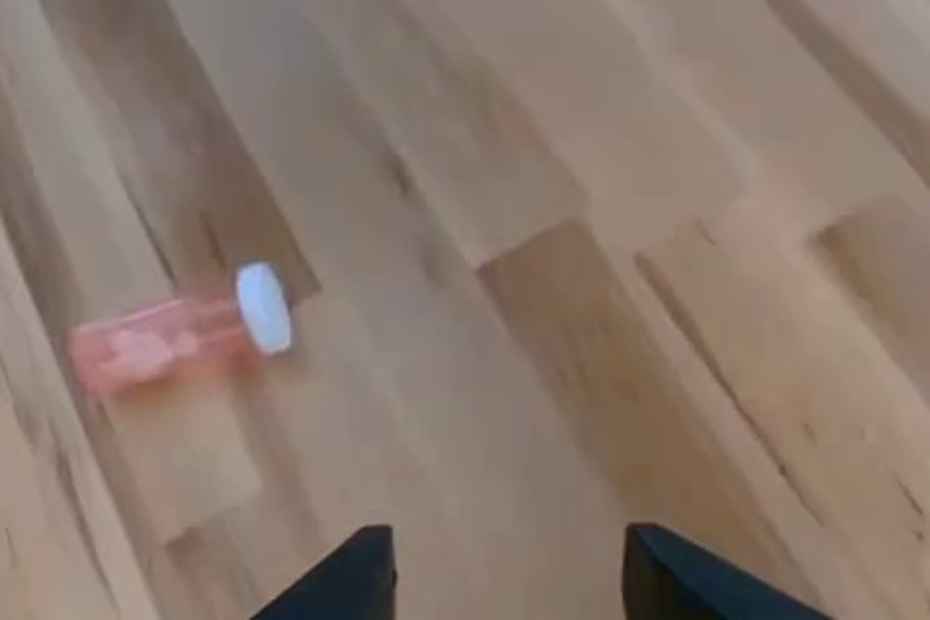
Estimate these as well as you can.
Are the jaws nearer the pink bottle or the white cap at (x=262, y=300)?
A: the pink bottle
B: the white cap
B: the white cap
